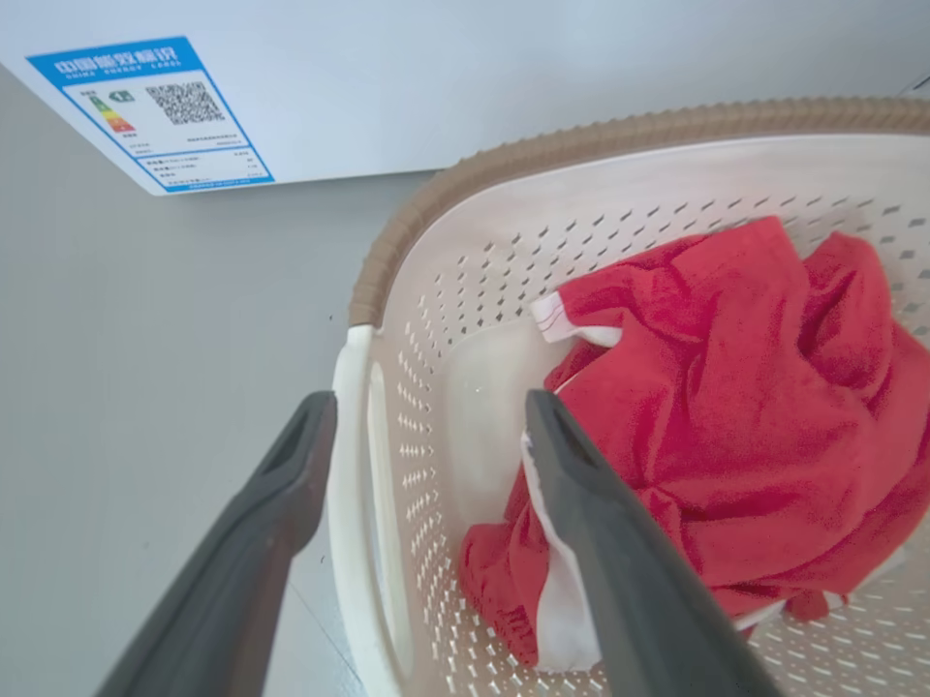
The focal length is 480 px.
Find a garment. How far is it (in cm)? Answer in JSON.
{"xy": [740, 380], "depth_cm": 21.6}
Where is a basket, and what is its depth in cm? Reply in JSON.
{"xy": [921, 175], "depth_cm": 19.2}
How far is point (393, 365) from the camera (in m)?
0.175
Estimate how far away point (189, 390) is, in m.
0.310
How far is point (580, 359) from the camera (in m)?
0.263
